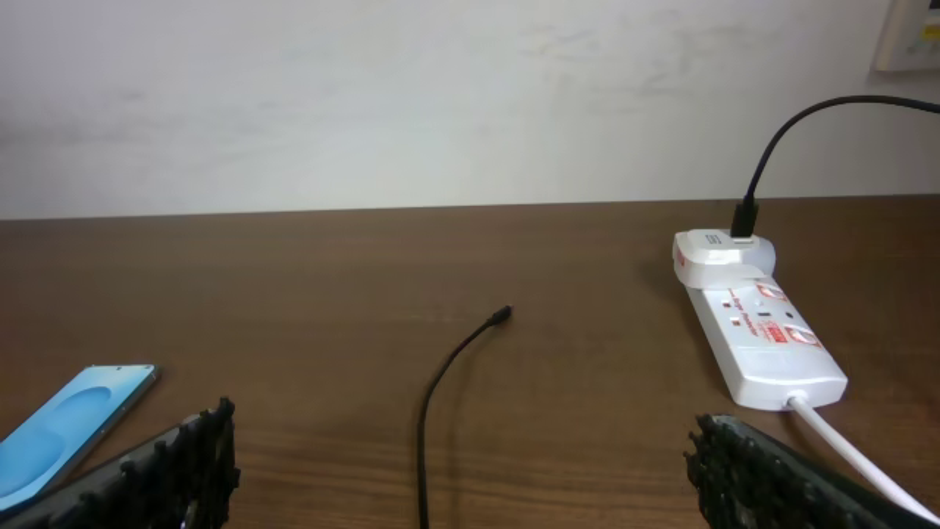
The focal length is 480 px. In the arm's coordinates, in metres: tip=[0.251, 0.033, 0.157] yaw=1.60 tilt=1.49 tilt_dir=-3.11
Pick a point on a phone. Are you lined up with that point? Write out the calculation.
Phone: at (53, 440)
Going straight down, the gripper lands: below the picture
Offset right in the picture ≈ -0.305 m
Offset up in the picture ≈ 0.160 m
Picture right, in the arm's axes = (cos(yaw), sin(yaw)) = (cos(1.60), sin(1.60)) = (-0.029, 1.000)
Picture up, in the arm's axes = (-sin(yaw), cos(yaw)) = (-1.000, -0.029)
Move = offset right · picture right + offset up · picture up = -0.305 · (-0.029, 1.000) + 0.160 · (-1.000, -0.029) = (-0.151, -0.310) m
New position = tip + move = (0.251, 0.033) + (-0.151, -0.310) = (0.100, -0.277) m
Length of the move = √((-0.151)² + (-0.310)²) = 0.345 m
Lined up (within 0.02 m)? 0.345 ≥ 0.02, so no
